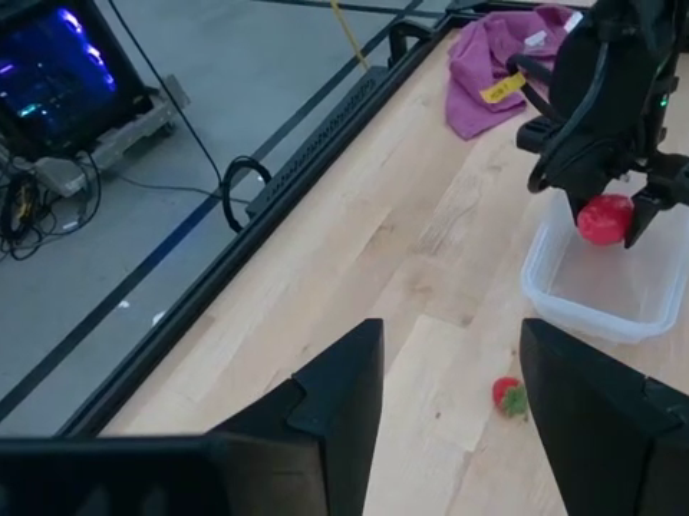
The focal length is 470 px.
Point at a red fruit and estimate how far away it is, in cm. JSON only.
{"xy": [603, 220], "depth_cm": 39.1}
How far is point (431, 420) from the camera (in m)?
0.371
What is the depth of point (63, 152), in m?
1.942
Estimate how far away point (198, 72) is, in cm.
257.6
